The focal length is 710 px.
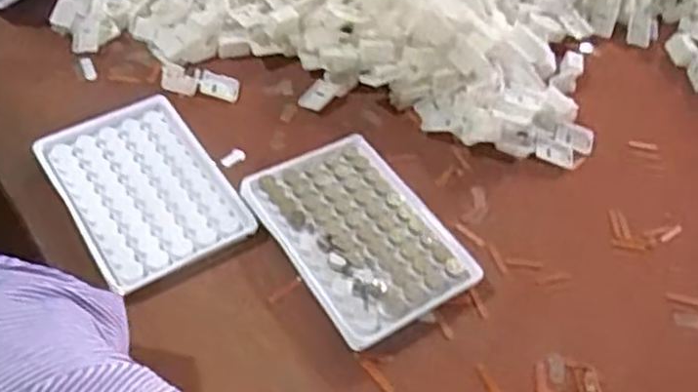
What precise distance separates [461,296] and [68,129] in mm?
274

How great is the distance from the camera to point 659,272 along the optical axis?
48.2 centimetres

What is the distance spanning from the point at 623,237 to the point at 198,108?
1.002 feet

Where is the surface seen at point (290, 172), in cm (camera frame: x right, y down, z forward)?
(-3.9, -1.6, 45.7)

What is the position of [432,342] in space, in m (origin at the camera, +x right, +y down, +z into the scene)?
(0.047, 0.084, 0.421)

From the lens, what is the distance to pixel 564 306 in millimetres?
454

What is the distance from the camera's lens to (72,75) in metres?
0.512

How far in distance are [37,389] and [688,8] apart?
651 mm

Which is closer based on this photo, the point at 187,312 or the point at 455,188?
the point at 187,312

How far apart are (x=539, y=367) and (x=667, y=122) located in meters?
0.275

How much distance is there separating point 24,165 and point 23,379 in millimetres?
223

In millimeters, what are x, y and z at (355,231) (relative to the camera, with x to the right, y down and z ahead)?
(3, 21, 438)

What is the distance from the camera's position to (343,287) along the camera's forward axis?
41.4 cm

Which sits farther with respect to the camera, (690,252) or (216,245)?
(690,252)

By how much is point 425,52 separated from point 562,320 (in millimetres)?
216

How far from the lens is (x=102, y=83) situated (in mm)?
508

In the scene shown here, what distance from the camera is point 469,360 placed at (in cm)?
41.7

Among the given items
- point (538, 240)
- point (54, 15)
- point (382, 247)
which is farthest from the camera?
point (54, 15)

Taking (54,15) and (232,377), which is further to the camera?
(54,15)

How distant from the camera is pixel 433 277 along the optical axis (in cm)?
42.6

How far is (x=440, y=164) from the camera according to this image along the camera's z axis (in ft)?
1.668

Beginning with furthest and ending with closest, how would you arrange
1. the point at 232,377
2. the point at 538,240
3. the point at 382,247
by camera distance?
the point at 538,240 > the point at 382,247 > the point at 232,377

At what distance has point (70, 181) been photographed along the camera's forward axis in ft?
1.440
